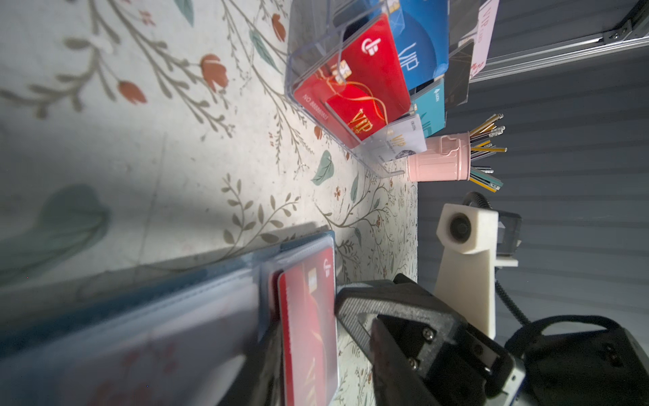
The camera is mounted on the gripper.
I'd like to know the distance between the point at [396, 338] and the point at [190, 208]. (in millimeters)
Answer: Straight line: 161mm.
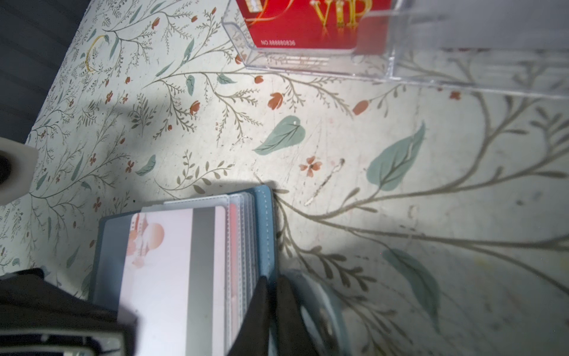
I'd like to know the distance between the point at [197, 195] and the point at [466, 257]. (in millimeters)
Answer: Straight line: 142mm.
